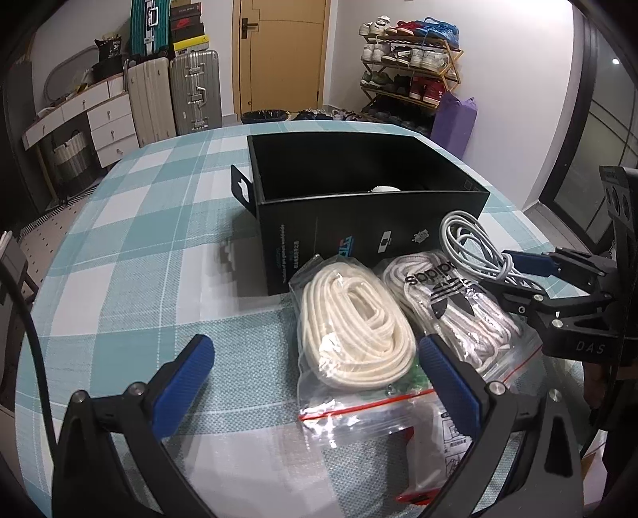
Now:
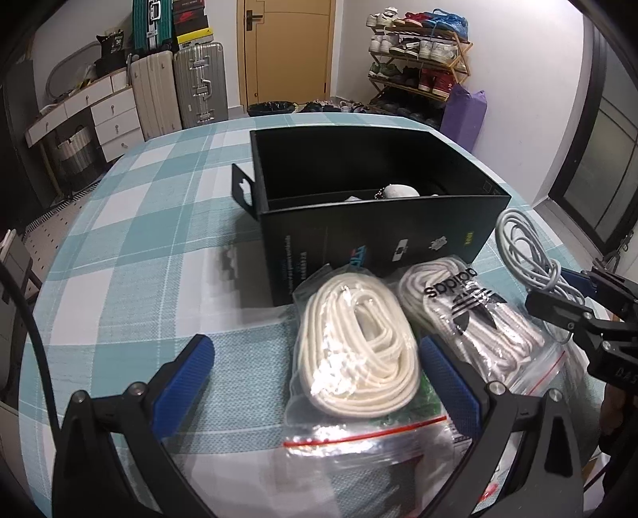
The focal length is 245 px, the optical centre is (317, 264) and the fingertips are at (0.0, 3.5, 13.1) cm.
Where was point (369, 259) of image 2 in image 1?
[356, 250]
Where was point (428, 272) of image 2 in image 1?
[410, 263]
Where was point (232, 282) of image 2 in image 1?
[230, 274]
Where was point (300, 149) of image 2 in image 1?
[293, 153]
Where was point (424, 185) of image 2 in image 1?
[411, 187]
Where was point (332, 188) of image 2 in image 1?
[324, 189]
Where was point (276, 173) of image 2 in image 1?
[271, 174]
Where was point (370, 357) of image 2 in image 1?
[368, 333]
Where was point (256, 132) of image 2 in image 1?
[253, 136]
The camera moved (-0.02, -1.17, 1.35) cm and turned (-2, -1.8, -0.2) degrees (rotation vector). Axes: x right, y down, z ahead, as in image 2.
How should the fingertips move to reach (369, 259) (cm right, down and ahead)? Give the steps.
Match in image 1: (356, 250)
Lens distortion: small
Without the rotation = (356, 250) rotated by (2, 1.8, 0.2) degrees = (364, 241)
Parallax in y = 241 - 259 = -18 px
Pixels from centre = 241 - 264 = -23 px
Depth = (focal length * move down - pixels from centre * move ahead) / parallax = (245 * (-1.17) - (-23) * 1.35) / (-18) = (-286.65 - (-31.05)) / (-18) = -255.6 / (-18) = 14.2 cm
Right of the camera = (x - centre x) * depth / focal length = (369 - 317) * 14.2 / 245 = 3.0 cm
Down from the camera = (y - centre y) * depth / focal length = (259 - 264) * 14.2 / 245 = -0.3 cm
Offset = (right, down, depth) - fingertips = (3.0, -0.3, 14.2) - (0.0, 3.5, 13.1) = (3.0, -3.8, 1.1) cm
Between the fingers? no
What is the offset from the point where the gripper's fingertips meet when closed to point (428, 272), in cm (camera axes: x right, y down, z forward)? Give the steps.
Match in image 1: (410, 263)
Lens distortion: too large to triangulate
Estimated depth ≈ 14.6 cm
Right of the camera ≈ 7.1 cm
Down from the camera ≈ 0.5 cm
Offset = (right, down, depth) - fingertips = (7.1, 0.5, 14.6) - (0.0, 3.5, 13.1) = (7.1, -3.0, 1.5) cm
Between the fingers? no
